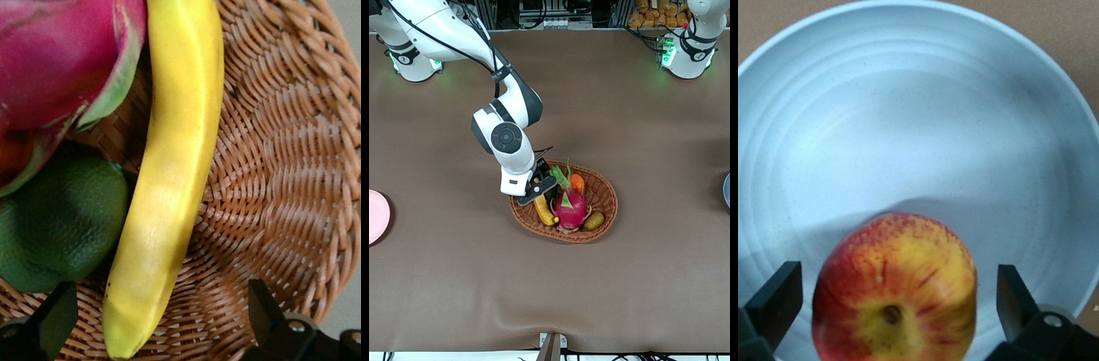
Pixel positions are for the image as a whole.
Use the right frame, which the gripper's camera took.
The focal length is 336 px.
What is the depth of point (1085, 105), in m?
0.147
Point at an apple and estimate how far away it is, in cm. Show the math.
Location: (894, 288)
Endpoints: (816, 286), (976, 286)
Apparent size = 976 − 816 = 160 px
True size ≈ 6.4 cm
Depth = focal length × true size ÷ apparent size = 336 × 6.4 ÷ 160 = 13.4 cm
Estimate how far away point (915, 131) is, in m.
0.170
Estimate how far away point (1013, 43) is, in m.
0.145
